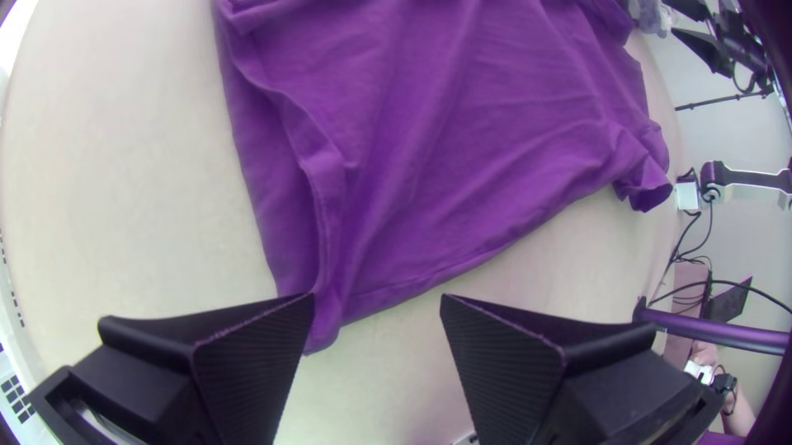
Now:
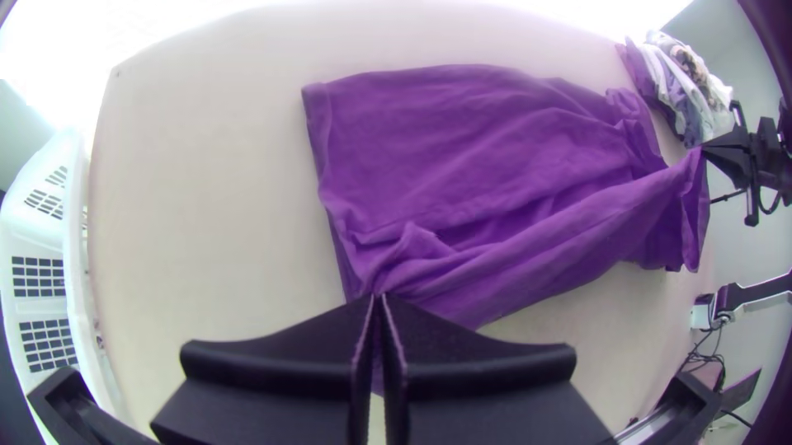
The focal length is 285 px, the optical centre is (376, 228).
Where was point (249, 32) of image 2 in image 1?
out of view
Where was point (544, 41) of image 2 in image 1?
out of view
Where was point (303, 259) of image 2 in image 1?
[176, 47]
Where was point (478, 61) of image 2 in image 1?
out of view
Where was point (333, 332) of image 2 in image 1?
on the gripper
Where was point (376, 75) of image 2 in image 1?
out of view
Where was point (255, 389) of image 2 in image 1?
on the gripper
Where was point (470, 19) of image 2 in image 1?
out of view
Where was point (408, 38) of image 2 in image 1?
out of view
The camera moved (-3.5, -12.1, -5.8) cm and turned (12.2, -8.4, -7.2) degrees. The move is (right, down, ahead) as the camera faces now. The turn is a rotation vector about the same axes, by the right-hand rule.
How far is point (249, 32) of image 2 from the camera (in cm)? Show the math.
In image 1: out of view, so can't triangulate
Depth by eye ≈ 24.4 cm
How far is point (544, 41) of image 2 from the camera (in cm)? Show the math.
In image 1: out of view, so can't triangulate
Depth by eye ≈ 31.5 cm
